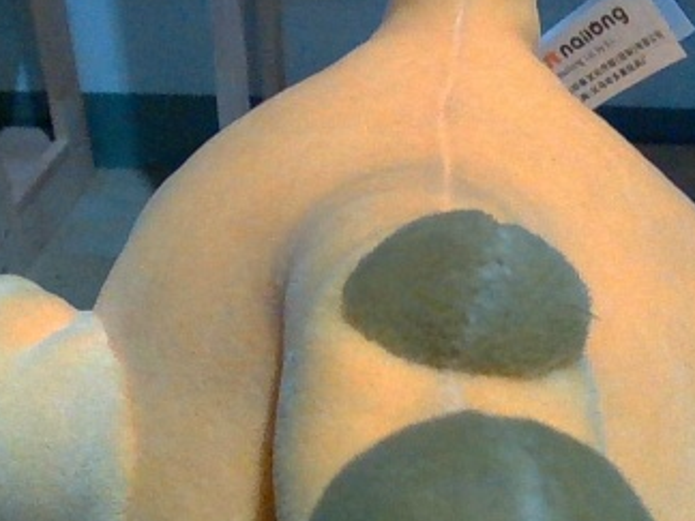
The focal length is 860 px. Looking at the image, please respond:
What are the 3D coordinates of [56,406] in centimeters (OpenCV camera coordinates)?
(-4.6, 2.3, 13.6)

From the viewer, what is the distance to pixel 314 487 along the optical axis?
0.070 m

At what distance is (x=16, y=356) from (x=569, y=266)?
0.347 ft

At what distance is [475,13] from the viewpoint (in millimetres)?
166

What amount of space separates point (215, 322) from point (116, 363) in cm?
2.3

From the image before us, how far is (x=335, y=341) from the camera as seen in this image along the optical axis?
0.245ft

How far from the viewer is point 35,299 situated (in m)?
0.163

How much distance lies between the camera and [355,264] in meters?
0.080

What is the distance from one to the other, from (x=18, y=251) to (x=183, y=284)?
971 millimetres

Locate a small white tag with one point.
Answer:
(616, 37)

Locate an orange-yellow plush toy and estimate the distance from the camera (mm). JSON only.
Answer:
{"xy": [440, 341], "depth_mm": 70}

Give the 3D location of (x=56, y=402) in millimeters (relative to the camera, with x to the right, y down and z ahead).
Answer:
(-46, 22, 136)

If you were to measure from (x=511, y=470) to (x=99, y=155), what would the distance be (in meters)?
1.287

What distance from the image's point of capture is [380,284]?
0.245ft

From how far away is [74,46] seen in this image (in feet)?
3.875

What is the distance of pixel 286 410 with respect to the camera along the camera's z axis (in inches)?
2.98
